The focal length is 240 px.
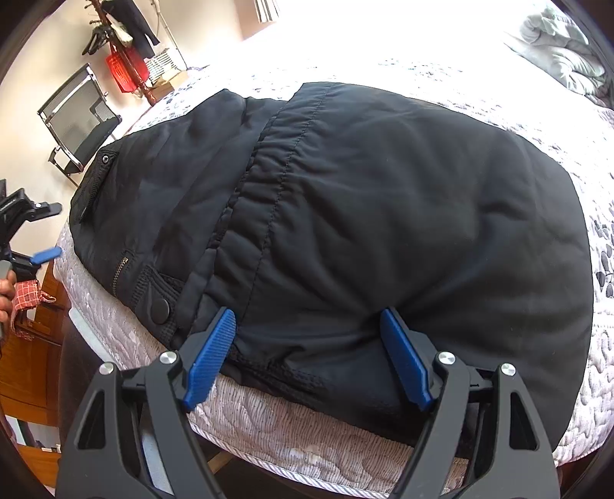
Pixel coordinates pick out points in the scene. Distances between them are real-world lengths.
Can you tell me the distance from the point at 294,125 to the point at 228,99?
0.127 meters

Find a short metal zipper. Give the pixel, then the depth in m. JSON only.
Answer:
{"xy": [118, 270], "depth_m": 0.161}

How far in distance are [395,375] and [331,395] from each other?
0.104 ft

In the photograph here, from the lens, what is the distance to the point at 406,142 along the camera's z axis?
0.118 meters

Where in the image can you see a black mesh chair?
[77, 123]

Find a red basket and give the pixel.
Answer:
(125,73)

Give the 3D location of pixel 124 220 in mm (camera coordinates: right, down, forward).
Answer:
(-183, -32, 181)

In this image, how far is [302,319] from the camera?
0.114m

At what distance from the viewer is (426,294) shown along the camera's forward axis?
0.104 metres

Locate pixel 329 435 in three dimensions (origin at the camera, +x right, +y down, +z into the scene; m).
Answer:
(0.013, 0.108, 0.108)

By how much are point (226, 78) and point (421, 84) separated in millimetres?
405

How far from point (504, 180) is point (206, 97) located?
489 mm

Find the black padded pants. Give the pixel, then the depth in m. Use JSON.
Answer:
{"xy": [345, 215], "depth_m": 0.115}

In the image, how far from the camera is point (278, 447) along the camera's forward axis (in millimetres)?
110

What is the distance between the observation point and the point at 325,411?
0.338 ft

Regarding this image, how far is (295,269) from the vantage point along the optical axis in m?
0.116

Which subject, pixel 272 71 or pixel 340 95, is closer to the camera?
pixel 340 95

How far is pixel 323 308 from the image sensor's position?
114mm

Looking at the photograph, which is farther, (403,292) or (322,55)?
(322,55)

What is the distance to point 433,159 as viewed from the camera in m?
0.113

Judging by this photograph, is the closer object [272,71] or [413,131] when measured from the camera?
[413,131]
